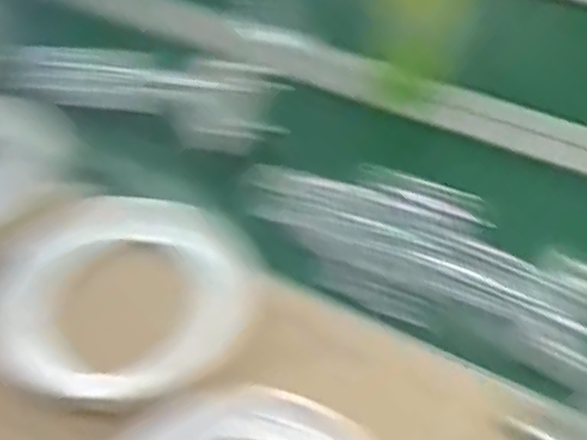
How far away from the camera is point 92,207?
2.235 ft

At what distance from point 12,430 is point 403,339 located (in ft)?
1.314

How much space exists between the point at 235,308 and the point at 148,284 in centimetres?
8.8

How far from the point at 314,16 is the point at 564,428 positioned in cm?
64.6

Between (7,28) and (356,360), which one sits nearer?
(356,360)

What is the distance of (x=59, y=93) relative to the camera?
0.821 metres

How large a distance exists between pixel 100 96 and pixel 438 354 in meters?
0.507

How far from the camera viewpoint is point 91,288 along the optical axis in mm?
633

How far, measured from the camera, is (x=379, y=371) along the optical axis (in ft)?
1.950

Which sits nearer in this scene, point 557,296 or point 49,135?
point 557,296

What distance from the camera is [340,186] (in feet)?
2.225

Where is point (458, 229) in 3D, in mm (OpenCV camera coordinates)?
(154, 9, 644)

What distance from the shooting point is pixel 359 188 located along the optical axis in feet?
2.214

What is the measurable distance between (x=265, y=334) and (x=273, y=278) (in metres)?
0.078

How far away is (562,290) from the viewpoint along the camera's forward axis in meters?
0.579

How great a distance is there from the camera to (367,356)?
0.609m

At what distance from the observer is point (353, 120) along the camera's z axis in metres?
0.867

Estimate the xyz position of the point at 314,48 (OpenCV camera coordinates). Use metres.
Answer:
(0.032, -0.254, 1.010)

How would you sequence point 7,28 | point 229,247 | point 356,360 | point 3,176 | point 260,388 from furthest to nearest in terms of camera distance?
point 7,28 → point 3,176 → point 229,247 → point 356,360 → point 260,388

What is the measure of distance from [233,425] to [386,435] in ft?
0.402

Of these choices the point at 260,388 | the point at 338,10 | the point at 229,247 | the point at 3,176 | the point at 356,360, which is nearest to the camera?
the point at 260,388

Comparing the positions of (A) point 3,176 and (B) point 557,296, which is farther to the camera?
(A) point 3,176

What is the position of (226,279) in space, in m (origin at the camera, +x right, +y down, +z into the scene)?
(-0.066, 0.059, 0.670)
